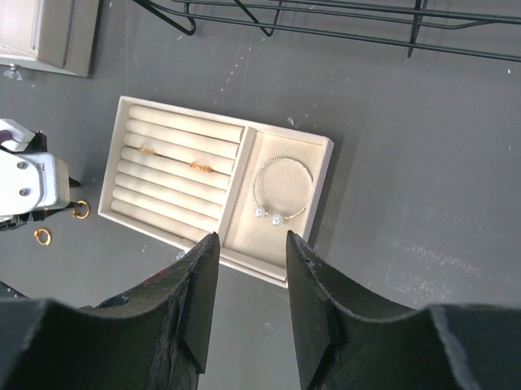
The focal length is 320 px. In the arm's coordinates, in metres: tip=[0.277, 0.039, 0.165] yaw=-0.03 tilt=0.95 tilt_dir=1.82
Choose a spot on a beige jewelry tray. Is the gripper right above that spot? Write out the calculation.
Beige jewelry tray: at (252, 244)
Going straight down, the gripper lands at: (310, 224)
Gap right in the image ≈ -0.059 m
Gap up in the image ≈ -0.021 m
Image right, in the arm's axes = (cos(yaw), sin(yaw)) = (cos(-0.03), sin(-0.03)) = (1.000, -0.030)
Image up, in the arm's axes = (-sin(yaw), cos(yaw)) = (0.030, 1.000)
Move = gap right × image right + gap up × image up = -0.059 × (1.000, -0.030) + (-0.021) × (0.030, 1.000) = (-0.060, -0.019) m
New position = tip + move = (0.277, 0.039) + (-0.060, -0.019) = (0.217, 0.020) m
Distance to move = √((-0.060)² + (-0.019)²) = 0.063 m
Lined up (within 0.02 m)? 0.063 ≥ 0.02, so no
